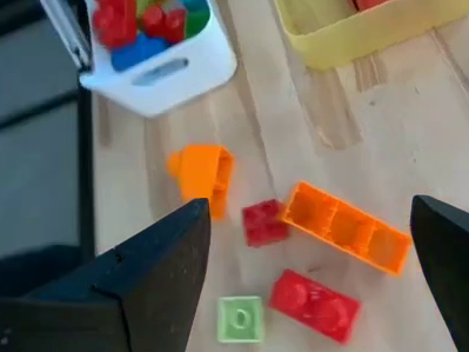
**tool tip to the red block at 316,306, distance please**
Roughly 18 cm

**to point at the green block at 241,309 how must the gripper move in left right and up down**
4 cm left and 16 cm down

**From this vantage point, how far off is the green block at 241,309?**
Roughly 29 cm

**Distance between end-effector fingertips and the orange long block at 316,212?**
Roughly 17 cm

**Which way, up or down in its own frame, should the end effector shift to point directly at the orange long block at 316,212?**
Down

